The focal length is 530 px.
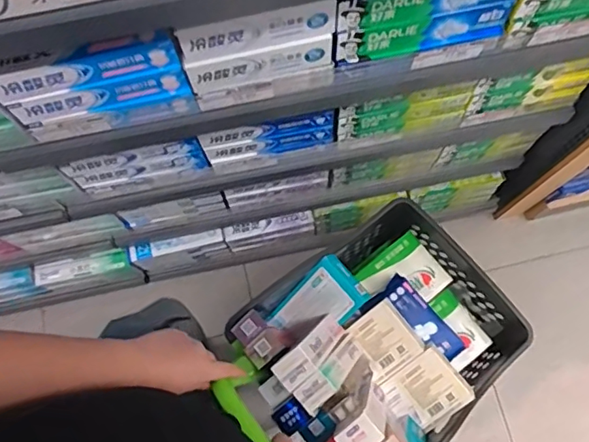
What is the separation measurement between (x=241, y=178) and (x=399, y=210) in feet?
1.065

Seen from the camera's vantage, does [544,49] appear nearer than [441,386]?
Yes

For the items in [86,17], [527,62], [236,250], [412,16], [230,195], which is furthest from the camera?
[236,250]

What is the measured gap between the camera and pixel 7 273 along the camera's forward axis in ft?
3.966

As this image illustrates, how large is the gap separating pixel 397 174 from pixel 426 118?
0.257 meters

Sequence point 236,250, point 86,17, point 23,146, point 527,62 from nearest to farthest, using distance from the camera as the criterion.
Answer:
point 86,17, point 23,146, point 527,62, point 236,250

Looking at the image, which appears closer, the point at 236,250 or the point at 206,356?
the point at 206,356

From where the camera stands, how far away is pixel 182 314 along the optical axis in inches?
33.92

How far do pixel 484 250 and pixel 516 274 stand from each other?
111 mm

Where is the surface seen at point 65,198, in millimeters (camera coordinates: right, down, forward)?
(-404, -40, 926)

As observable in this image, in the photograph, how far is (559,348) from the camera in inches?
55.68

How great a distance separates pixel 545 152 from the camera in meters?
1.152

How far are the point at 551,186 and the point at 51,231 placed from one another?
1.147m

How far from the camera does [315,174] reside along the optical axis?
3.515 ft

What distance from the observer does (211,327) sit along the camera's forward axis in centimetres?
153.0

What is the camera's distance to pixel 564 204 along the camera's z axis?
1366mm

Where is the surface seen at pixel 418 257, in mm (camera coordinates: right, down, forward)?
(255, 76, 1075)

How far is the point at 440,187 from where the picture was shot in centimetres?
125.8

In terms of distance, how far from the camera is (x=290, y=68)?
700mm

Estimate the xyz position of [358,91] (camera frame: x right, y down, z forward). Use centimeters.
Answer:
(9.5, -19.2, 78.1)

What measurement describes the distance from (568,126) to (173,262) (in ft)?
3.092

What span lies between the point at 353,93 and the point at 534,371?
40.93 inches

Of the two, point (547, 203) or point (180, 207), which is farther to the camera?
point (547, 203)
